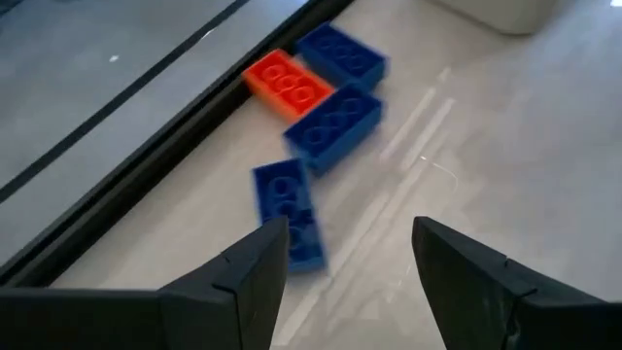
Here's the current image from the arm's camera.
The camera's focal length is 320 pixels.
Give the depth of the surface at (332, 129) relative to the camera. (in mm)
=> around 202 millimeters
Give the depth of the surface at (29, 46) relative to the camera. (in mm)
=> around 1796 millimeters
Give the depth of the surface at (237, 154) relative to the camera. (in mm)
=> around 229 millimeters
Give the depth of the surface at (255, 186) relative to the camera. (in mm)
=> around 186 millimeters
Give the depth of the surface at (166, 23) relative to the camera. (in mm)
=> around 1760 millimeters
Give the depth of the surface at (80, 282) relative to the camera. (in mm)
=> around 196 millimeters
